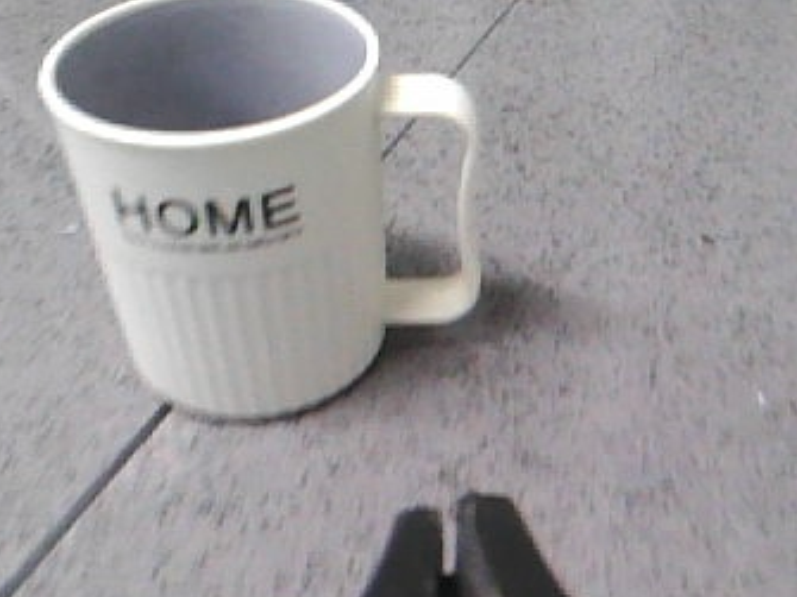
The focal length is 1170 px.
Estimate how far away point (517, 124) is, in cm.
44.7
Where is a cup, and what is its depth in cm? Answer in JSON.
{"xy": [215, 110], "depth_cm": 33.2}
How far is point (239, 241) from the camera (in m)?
0.282
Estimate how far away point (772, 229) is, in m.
0.391
